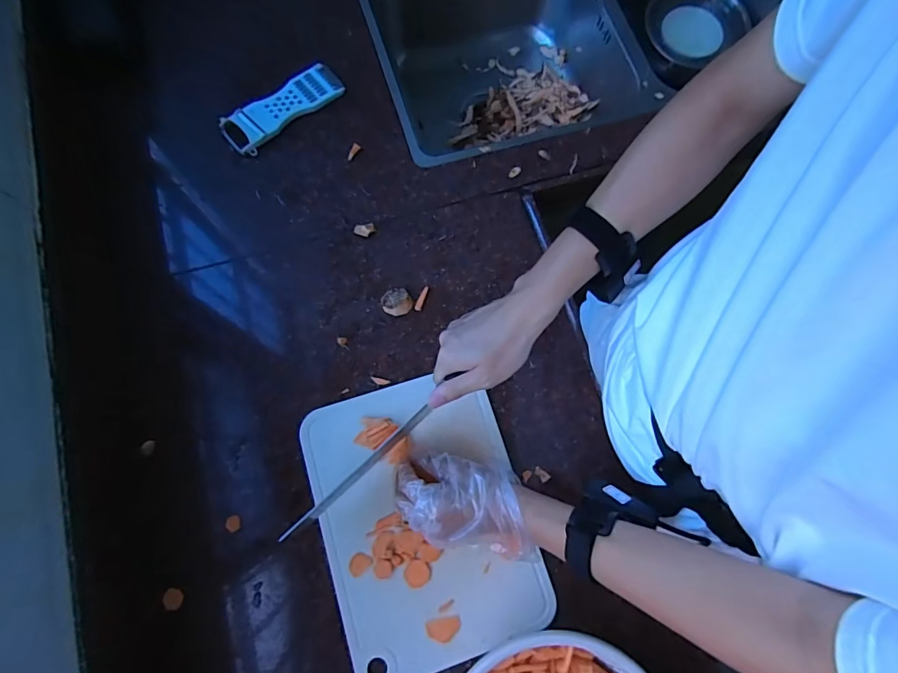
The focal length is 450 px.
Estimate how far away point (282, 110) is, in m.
0.59
